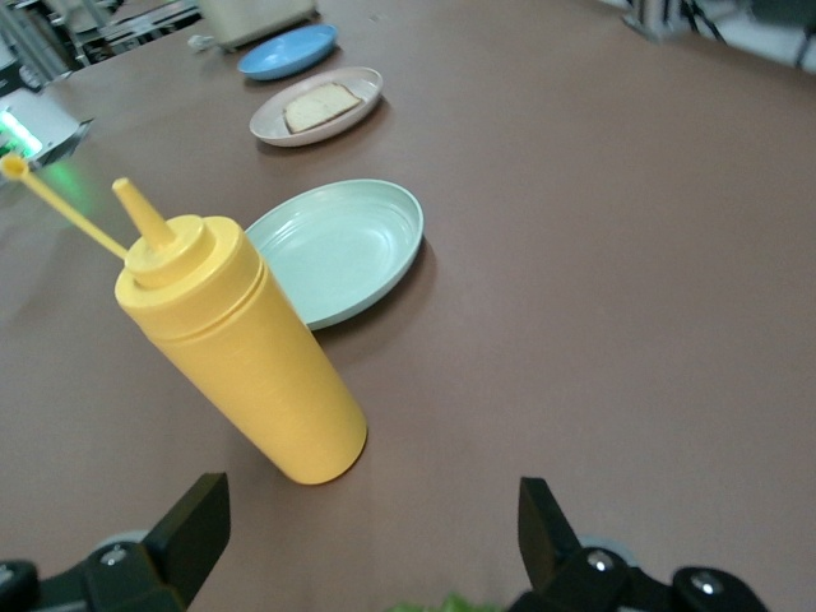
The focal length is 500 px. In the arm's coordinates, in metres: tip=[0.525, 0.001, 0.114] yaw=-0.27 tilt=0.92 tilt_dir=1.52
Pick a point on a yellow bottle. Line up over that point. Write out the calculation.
Yellow bottle: at (196, 286)
Spot straight below the gripper: (457, 586)
Offset right in the image ≈ -0.065 m
Offset up in the image ≈ 0.075 m
Image right, in the arm's axes = (cos(yaw), sin(yaw)) = (cos(-0.27), sin(-0.27)) = (0.964, -0.267)
Image up, in the arm's axes = (-sin(yaw), cos(yaw)) = (0.267, 0.964)
Move = offset right × image right + offset up × image up = -0.065 × (0.964, -0.267) + 0.075 × (0.267, 0.964) = (-0.043, 0.090) m
Goal = tip + move = (0.525, 0.001) + (-0.043, 0.090) = (0.482, 0.091) m
Distance to move = √((-0.043)² + 0.090²) = 0.100 m
Lined up before the move (within 0.02 m)? 0.100 ≥ 0.02, so no
